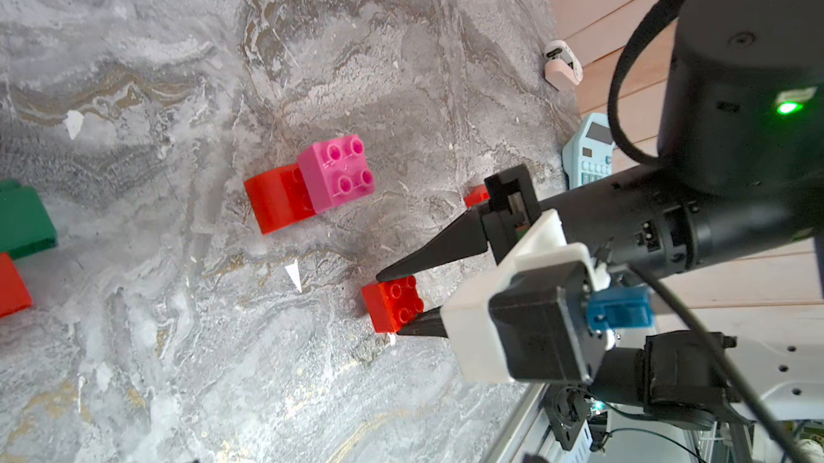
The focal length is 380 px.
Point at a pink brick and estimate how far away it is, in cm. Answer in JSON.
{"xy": [340, 179], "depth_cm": 19.2}
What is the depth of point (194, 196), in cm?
20.6
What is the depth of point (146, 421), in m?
0.181
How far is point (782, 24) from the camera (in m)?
0.120
